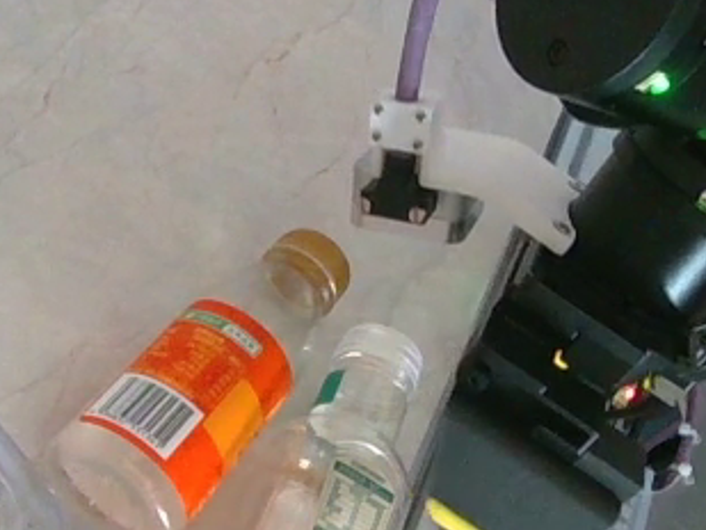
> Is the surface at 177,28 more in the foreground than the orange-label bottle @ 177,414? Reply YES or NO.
NO.
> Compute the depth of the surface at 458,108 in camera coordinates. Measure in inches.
22.6 inches.
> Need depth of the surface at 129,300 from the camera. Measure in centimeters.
39.9 centimeters.
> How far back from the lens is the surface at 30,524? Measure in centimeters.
30.6 centimeters.
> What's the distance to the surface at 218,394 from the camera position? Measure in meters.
0.335 meters.
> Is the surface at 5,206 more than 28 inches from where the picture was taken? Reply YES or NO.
NO.
